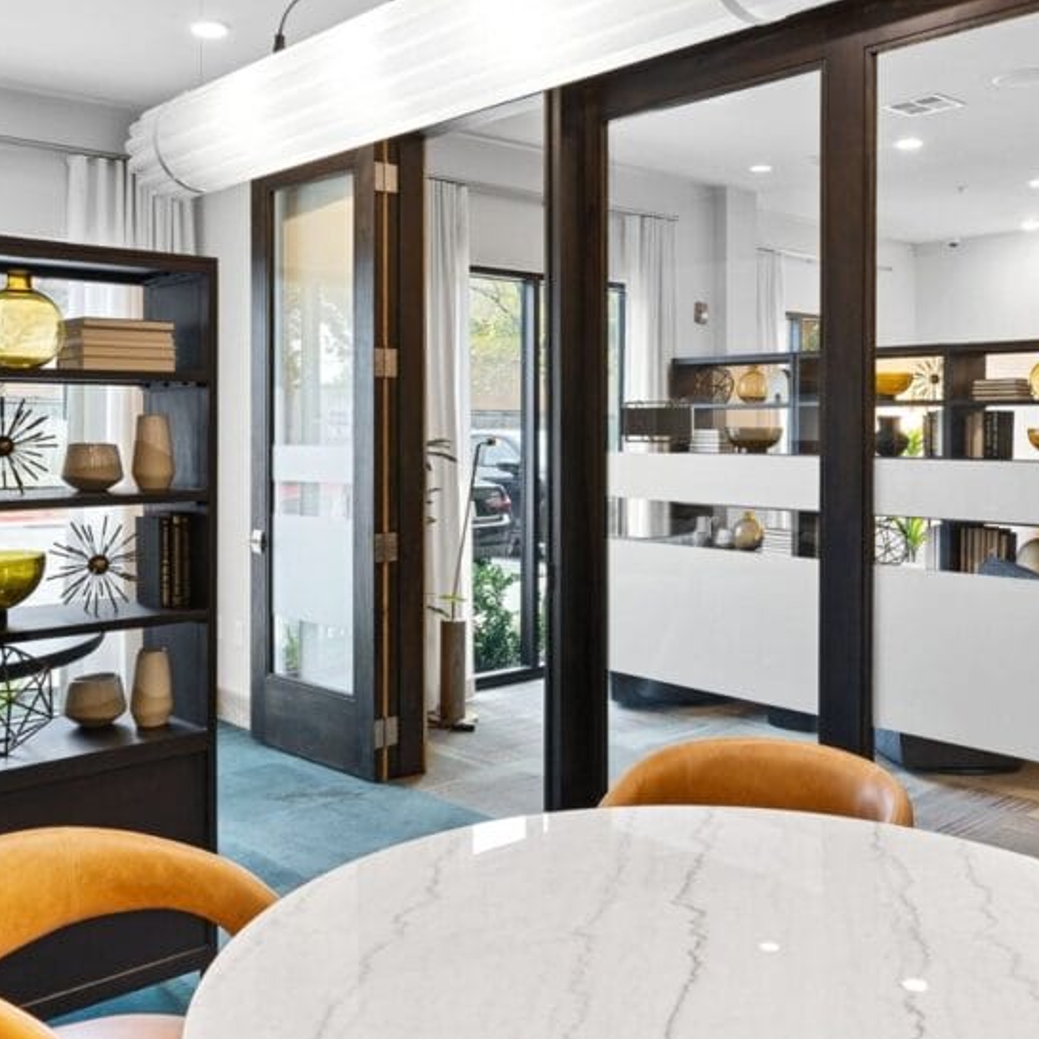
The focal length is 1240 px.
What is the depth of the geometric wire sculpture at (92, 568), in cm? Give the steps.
Opposite edges: (95, 514), (95, 612)
True span: about 22.8 cm
Apparent span = 612 - 514 = 98 px
Depth = focal length * true span / apparent span = 1240 * 22.8 / 98 = 288.5 cm
